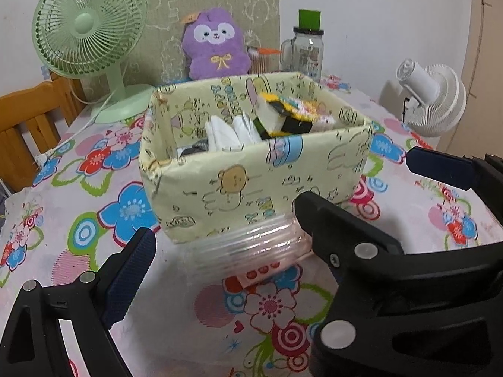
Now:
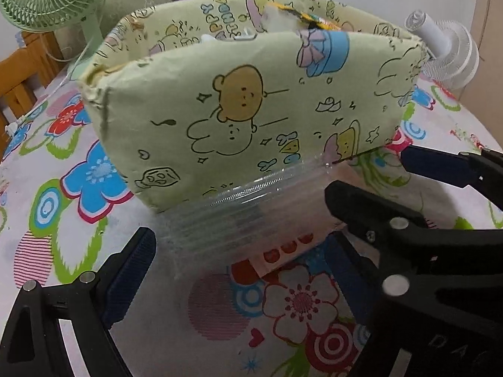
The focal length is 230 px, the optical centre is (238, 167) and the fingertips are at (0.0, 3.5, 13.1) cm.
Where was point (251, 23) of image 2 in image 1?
[249, 101]
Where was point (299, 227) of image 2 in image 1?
[271, 258]
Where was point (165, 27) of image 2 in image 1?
[183, 102]
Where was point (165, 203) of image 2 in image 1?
[183, 238]
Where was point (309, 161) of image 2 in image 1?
[281, 215]
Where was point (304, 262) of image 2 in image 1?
[274, 281]
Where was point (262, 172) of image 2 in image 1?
[248, 221]
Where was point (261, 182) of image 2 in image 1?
[247, 229]
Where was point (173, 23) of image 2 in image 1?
[189, 99]
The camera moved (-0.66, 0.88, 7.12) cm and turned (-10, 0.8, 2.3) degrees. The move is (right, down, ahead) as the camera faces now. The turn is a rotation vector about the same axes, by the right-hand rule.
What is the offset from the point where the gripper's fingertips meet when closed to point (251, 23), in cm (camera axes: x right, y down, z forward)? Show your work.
Match in image 1: (249, 101)
Lens distortion: too large to triangulate
Estimated depth ≈ 19.5 cm
Right of the camera ≈ 1.3 cm
Down from the camera ≈ -14.3 cm
Offset = (right, down, depth) - fingertips = (1.3, -14.3, 19.5) - (0.0, 3.5, 13.1) = (1.3, -17.8, 6.4) cm
Between the fingers? no
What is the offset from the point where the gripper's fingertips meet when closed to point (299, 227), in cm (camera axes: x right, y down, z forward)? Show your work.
Match in image 1: (271, 258)
Lens distortion: small
With the camera's turn undone = (271, 258) rotated by (10, -0.8, -2.3) degrees = (269, 213)
Disparity in x = 269 - 299 = -30 px
Pixels from centre = 269 - 238 = 31 px
Depth = (focal length × move right - pixels from centre × move ahead) / disparity = (230 × (-0.66) - 31 × 7.12) / (-30) = (-151.8 - 220.72) / (-30) = -372.52 / (-30) = 12.4 cm
Right of the camera ≈ 3.5 cm
Down from the camera ≈ 3.4 cm
Offset = (right, down, depth) - fingertips = (3.5, 3.4, 12.4) - (0.0, 3.5, 13.1) = (3.5, -0.1, -0.7) cm
Between the fingers? maybe
